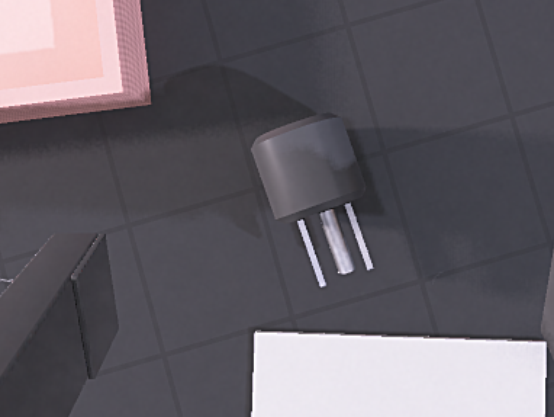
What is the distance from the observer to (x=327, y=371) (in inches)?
7.60

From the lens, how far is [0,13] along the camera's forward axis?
0.201m

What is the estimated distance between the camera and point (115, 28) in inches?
6.90

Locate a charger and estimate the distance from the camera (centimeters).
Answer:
(313, 182), 15.9 centimeters

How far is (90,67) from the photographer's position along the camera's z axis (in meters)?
0.198

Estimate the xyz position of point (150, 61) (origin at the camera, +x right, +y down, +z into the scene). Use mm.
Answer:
(-37, -43, 199)

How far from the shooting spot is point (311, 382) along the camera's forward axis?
0.194m

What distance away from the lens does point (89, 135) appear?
0.202m

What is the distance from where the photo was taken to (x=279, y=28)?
19.4 centimetres

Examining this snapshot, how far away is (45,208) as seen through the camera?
0.204 metres
